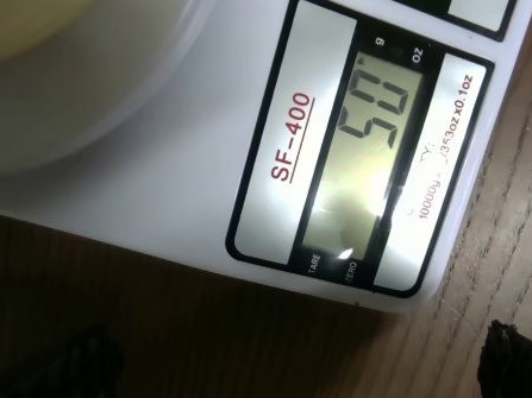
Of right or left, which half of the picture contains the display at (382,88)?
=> right
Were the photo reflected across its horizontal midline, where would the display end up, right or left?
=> right
